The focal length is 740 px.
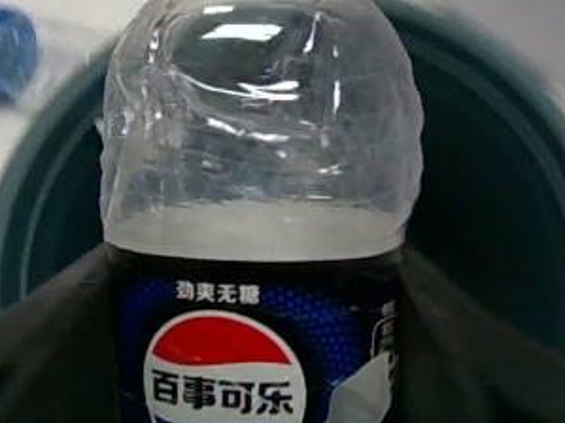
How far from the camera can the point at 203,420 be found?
11.8 cm

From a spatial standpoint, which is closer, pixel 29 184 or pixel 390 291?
pixel 390 291

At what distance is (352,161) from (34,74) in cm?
50.7

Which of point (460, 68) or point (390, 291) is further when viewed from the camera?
point (460, 68)

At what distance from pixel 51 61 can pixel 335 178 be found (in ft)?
1.683

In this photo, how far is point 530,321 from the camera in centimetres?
30.0

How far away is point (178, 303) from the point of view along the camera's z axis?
0.383 ft

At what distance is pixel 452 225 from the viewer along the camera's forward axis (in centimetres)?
36.7

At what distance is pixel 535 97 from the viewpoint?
10.98 inches

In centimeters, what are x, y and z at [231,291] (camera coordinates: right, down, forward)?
(-0.8, 1.2, 11.4)

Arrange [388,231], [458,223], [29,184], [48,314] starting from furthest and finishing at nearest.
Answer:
[458,223] > [29,184] > [388,231] > [48,314]

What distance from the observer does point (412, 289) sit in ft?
0.387

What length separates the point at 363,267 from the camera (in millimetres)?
119

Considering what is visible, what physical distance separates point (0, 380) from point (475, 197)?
282mm

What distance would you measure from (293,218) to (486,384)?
0.045 m

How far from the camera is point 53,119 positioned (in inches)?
11.23

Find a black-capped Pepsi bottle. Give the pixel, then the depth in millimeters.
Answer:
(256, 280), 114 millimeters

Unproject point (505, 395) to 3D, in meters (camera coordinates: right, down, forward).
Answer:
(0.023, 0.019, 0.075)
